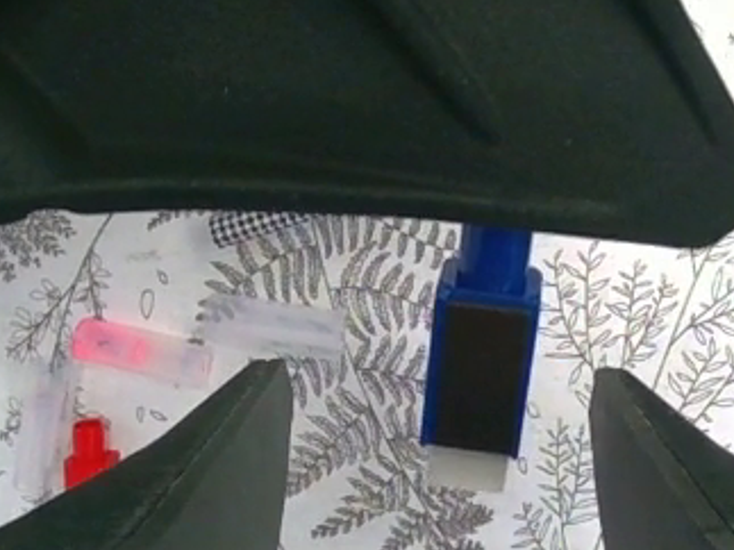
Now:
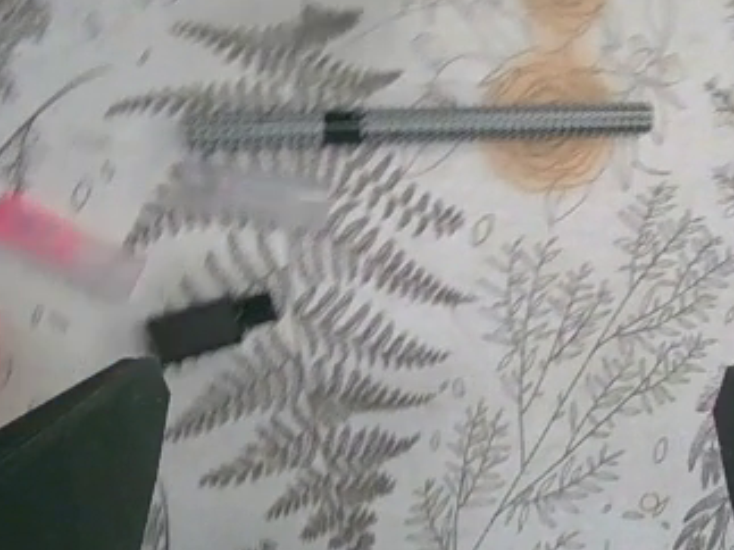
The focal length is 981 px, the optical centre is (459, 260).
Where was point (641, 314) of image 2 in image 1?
[715, 300]
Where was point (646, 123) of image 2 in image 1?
hidden
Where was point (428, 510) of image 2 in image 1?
[532, 532]
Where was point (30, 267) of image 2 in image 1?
[124, 373]
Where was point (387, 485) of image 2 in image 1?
[485, 514]
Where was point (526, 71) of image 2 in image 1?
hidden
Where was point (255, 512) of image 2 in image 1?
out of view
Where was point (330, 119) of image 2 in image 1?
hidden
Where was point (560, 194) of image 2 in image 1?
hidden
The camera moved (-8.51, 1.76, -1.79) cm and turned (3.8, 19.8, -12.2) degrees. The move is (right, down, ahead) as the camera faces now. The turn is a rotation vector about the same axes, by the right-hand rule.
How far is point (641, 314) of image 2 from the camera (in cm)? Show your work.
Same point in image 1: (715, 300)
Lens distortion: small
Corrected for the turn = (715, 300) rotated by (-3.8, -19.8, 12.2) degrees = (352, 380)
Parallax in x = 352 - 641 = -289 px
Pixels from centre = 352 - 459 = -107 px
Depth = (focal length * move right - pixels from centre * move ahead) / parallax = (981 * (-8.51) - (-107) * (-1.79)) / (-289) = (-8348.31 - 191.53) / (-289) = -8539.84 / (-289) = 29.5 cm
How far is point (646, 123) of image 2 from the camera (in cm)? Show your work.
Same point in image 1: hidden, so can't triangulate
Depth by eye ~ 28.1 cm
